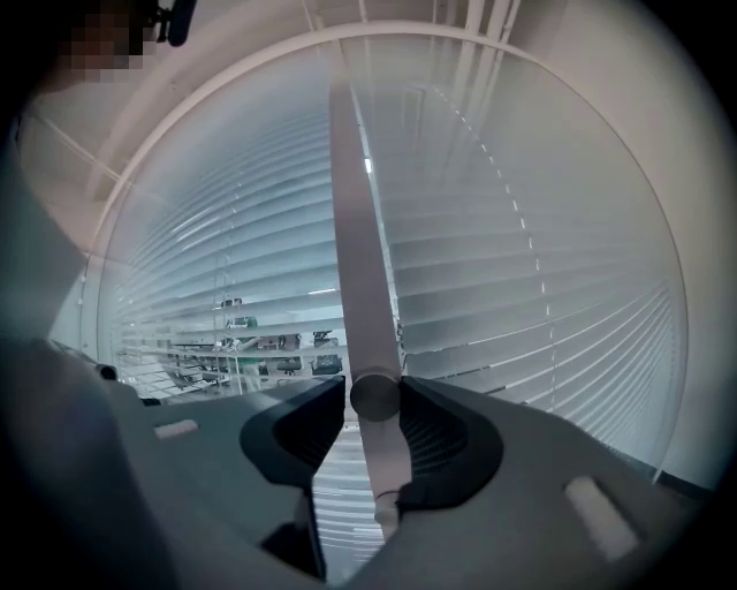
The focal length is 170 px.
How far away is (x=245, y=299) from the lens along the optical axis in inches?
6.79

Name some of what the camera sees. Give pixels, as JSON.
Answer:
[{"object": "tilt wand", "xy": [361, 277]}]

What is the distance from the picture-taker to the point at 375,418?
9.4 cm
